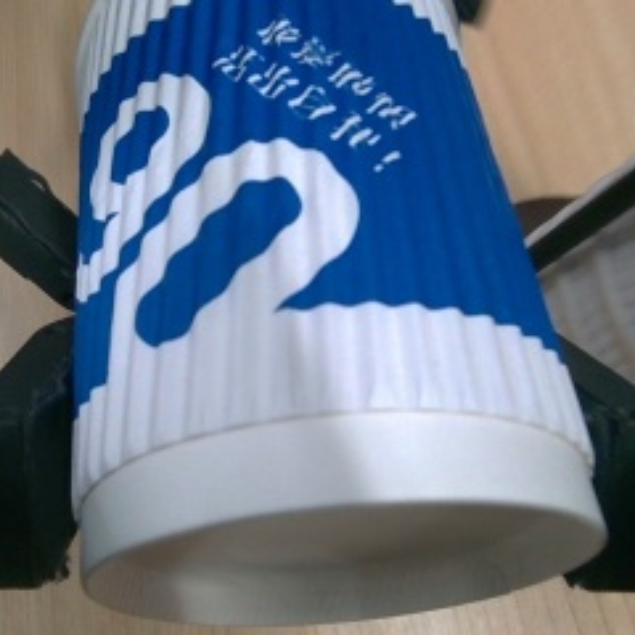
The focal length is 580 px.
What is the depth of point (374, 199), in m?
0.061
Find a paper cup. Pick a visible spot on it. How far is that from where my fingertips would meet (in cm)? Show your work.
Where the fingertips would meet: at (285, 350), depth ≈ 11.2 cm
Paper cup: at (332, 459), depth ≈ 4.9 cm
Ahead = object depth - fingertip depth = 4.9 - 11.2 = -6.3 cm
Right of the fingertips ≈ -0.1 cm
Down from the fingertips ≈ 0.6 cm
Distance = √(ahead² + right² + down²) = √((-6.3)² + (-0.1)² + 0.6²) = 6.3 cm
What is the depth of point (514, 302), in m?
0.062
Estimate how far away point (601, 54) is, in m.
0.238
